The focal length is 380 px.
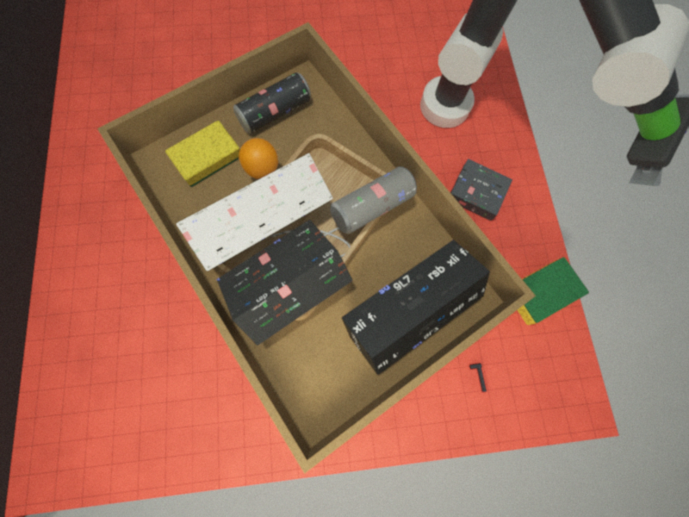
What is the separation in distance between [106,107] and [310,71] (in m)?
0.385

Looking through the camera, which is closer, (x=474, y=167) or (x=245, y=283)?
(x=245, y=283)

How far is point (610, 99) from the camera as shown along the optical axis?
451mm

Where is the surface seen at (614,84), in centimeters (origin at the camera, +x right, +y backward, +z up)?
(31.2, -43.4, 20.0)

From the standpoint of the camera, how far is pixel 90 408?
21.75 inches

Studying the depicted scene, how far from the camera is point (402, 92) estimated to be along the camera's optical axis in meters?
0.727

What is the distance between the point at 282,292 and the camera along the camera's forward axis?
50.0cm

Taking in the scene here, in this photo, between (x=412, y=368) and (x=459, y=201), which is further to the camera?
(x=459, y=201)

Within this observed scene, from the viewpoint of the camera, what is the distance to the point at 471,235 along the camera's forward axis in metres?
0.584

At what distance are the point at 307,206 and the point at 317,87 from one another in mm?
297

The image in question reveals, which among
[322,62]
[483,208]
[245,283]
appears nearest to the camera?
[245,283]

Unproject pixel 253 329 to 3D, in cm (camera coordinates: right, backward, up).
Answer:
(-12.4, -51.1, -9.7)

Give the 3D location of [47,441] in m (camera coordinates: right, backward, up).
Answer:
(-0.425, -0.539, -0.262)

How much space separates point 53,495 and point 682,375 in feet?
6.053

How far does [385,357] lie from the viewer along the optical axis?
517mm

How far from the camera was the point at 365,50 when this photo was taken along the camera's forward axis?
751 millimetres

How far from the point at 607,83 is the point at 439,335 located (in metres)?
0.395

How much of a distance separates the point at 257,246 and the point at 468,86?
44.5 cm

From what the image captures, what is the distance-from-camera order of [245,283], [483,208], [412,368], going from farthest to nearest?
[483,208], [412,368], [245,283]

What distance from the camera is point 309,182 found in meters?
0.557

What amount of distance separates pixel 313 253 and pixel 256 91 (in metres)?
0.384

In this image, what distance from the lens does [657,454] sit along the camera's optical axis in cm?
129.3
